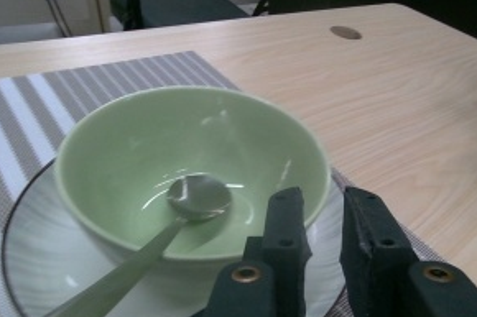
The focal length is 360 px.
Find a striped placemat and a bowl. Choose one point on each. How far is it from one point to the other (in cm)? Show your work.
Striped placemat: pixel (7, 117), depth ≈ 27.0 cm
Bowl: pixel (168, 133), depth ≈ 20.9 cm
Offset across the image ≈ 14.7 cm
Depth offset = 27.0 - 20.9 = 6.1 cm
Total distance = √(offset across the image² + depth offset²) = √(14.7² + 6.1²) = 15.9 cm
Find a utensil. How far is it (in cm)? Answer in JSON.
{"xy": [199, 199], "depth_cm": 20.8}
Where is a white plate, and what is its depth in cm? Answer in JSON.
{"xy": [53, 261], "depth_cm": 18.2}
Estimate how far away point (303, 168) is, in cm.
19.5
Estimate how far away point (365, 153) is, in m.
0.320
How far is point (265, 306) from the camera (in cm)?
6.2
